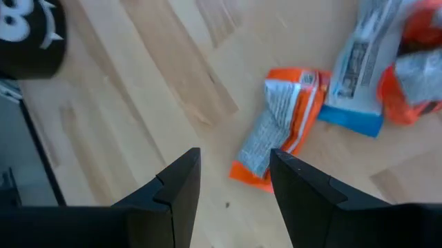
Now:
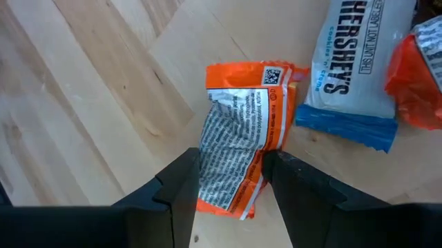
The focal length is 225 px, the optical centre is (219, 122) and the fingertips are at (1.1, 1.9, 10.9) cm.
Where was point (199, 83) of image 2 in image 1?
[247, 85]
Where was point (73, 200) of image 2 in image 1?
[118, 173]
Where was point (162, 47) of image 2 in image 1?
[218, 57]
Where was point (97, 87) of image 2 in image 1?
[156, 80]
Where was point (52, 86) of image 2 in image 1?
[114, 78]
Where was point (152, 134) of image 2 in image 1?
[201, 121]
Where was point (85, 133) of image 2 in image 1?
[139, 117]
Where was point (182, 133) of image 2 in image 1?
[227, 122]
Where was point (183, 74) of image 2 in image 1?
[233, 78]
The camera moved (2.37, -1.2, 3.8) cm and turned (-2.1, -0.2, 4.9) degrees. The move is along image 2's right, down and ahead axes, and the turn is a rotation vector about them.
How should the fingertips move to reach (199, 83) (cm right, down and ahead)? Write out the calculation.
Same point in image 1: (247, 85)
Lens distortion: small
Corrected for the turn = (247, 85) rotated by (2.1, 0.2, -4.9) degrees = (244, 74)
Disparity in x = 244 - 199 = 45 px
Pixels from centre = 244 - 219 = 25 px
Depth = (focal length * move right - pixels from centre * move ahead) / disparity = (225 * 2.37 - 25 * 3.8) / 45 = (533.25 - 95) / 45 = 438.25 / 45 = 9.7 cm
Right of the camera = (x - centre x) * depth / focal length = (199 - 219) * 9.7 / 225 = -0.9 cm
Down from the camera = (y - centre y) * depth / focal length = (83 - 122) * 9.7 / 225 = -1.7 cm
From the fingertips = (right, down, depth) - fingertips = (-0.9, -1.7, 9.7) - (1.1, 1.9, 10.9) = (-2.0, -3.6, -1.2) cm
Would the fingertips close on that exact spot? no
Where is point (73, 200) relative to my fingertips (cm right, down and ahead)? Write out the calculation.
Same point in image 1: (118, 173)
Lens distortion: small
Corrected for the turn = (118, 173) rotated by (2.1, 0.2, -4.9) degrees = (124, 173)
Disparity in x = 124 - 73 = 51 px
Pixels from centre = 124 - 219 = -95 px
Depth = (focal length * move right - pixels from centre * move ahead) / disparity = (225 * 2.37 - (-95) * 3.8) / 51 = (533.25 - (-361)) / 51 = 894.25 / 51 = 17.5 cm
Right of the camera = (x - centre x) * depth / focal length = (73 - 219) * 17.5 / 225 = -11.4 cm
Down from the camera = (y - centre y) * depth / focal length = (200 - 122) * 17.5 / 225 = 6.1 cm
From the fingertips = (right, down, depth) - fingertips = (-11.4, 6.1, 17.5) - (1.1, 1.9, 10.9) = (-12.5, 4.2, 6.6) cm
Would the fingertips close on that exact spot? no
